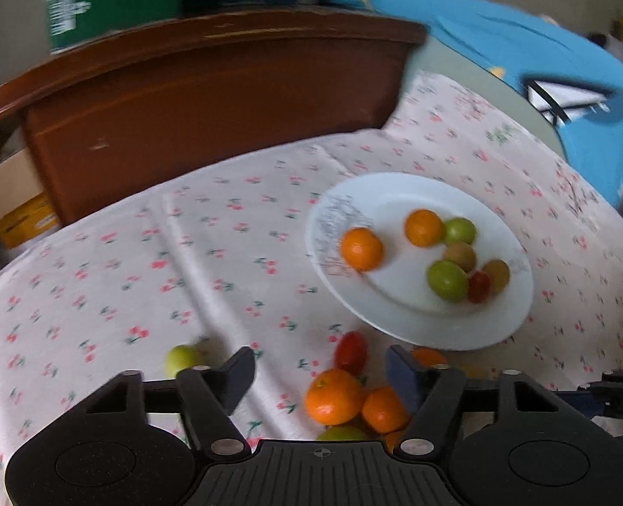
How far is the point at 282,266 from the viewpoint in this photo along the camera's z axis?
9.99 inches

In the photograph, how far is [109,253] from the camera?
0.249 m

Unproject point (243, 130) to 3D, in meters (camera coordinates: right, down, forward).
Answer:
(-0.075, -0.135, 0.334)

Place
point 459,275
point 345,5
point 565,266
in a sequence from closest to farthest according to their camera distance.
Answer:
1. point 459,275
2. point 565,266
3. point 345,5

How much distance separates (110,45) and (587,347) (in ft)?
1.589

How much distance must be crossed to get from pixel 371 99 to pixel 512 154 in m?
0.196

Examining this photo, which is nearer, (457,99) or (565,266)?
(565,266)

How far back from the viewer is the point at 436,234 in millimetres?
259

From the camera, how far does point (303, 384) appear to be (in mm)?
188

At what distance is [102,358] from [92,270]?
89 mm

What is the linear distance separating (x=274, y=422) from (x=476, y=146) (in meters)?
0.367

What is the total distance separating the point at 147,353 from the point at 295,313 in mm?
108

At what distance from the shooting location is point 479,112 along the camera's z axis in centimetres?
32.7

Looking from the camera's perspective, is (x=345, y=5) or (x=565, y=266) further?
(x=345, y=5)

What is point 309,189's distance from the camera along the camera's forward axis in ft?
1.068

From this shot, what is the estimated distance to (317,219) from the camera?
0.273m

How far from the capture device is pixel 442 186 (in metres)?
0.329

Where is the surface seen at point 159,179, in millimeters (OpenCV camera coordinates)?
(-162, -80, 312)

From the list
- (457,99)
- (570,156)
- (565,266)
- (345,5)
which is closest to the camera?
(570,156)

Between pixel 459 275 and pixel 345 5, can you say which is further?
pixel 345 5

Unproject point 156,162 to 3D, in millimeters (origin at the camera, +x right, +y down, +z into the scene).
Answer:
(-160, -95, 298)

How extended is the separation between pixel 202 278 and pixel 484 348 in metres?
0.214

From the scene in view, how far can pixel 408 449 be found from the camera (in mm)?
53
